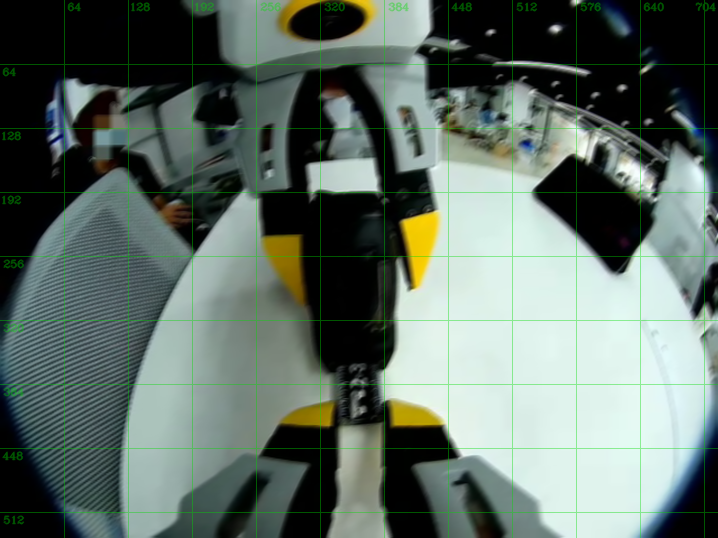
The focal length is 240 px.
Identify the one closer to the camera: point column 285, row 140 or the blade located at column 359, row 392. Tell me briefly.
The closer one is point column 285, row 140.
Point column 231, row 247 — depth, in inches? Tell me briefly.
I'd estimate 9.9 inches.
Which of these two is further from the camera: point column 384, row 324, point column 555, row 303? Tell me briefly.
Point column 555, row 303 is the more distant one.
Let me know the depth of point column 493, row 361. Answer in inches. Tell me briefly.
Roughly 5.6 inches.
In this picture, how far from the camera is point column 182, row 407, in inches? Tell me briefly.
4.7 inches.
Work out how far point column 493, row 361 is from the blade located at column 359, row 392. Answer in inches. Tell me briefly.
That's roughly 3.8 inches.
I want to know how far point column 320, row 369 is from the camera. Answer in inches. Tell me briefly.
I'd estimate 5.9 inches.
